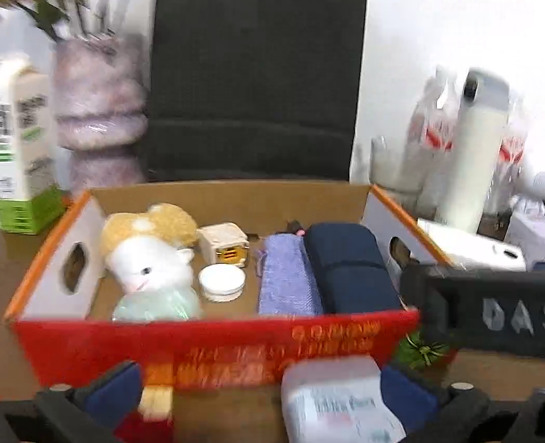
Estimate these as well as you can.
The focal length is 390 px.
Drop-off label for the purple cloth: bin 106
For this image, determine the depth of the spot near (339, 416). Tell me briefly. It's roughly 19.4 cm from the lens.
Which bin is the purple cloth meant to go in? Bin 106
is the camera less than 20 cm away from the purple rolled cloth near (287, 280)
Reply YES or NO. NO
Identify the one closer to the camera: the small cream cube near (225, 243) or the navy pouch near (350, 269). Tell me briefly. The navy pouch is the nearer one.
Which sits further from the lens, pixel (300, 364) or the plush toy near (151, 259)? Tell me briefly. The plush toy near (151, 259) lies farther out.
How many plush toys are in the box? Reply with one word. One
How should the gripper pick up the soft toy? Gently, around its body
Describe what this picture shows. An open box with a red front holds a soft toy, a purple cloth, a dark blue item and some small objects, with bottles and a vase behind it and gripper parts in the foreground.
